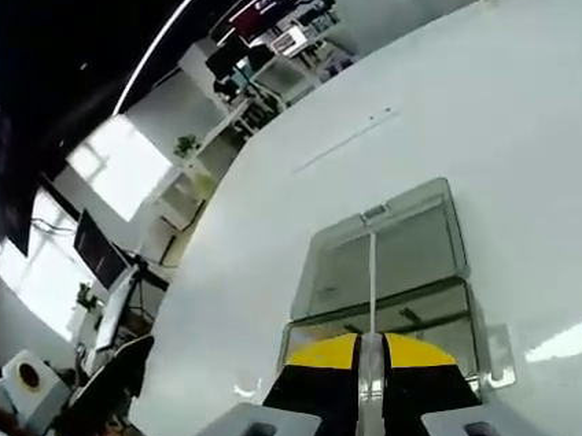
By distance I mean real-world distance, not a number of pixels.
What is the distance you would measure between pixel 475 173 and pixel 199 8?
574.2cm

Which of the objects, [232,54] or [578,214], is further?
[232,54]

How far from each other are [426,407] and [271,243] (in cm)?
43.4

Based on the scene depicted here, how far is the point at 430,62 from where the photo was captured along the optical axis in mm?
517

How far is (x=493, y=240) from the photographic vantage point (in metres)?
0.20

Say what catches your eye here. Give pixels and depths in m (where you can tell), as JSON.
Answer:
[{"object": "fixture", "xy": [413, 257], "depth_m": 0.230}, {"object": "thin clear divider", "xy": [372, 284]}]

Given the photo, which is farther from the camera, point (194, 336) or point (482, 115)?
point (194, 336)

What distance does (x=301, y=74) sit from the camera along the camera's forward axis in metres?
2.11

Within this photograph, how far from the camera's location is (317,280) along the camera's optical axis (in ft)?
0.96

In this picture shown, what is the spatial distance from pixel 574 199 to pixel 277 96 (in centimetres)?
249.3

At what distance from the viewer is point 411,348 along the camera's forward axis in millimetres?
87

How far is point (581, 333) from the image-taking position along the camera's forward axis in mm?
99

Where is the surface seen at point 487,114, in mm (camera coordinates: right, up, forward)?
(241, 133, 285)

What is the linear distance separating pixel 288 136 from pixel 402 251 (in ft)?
2.22

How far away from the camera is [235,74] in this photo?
3.95 metres

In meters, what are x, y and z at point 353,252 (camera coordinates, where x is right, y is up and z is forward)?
(0.063, -0.036, 0.291)

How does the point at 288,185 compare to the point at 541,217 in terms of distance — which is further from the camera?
the point at 288,185

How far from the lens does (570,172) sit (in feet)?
0.53
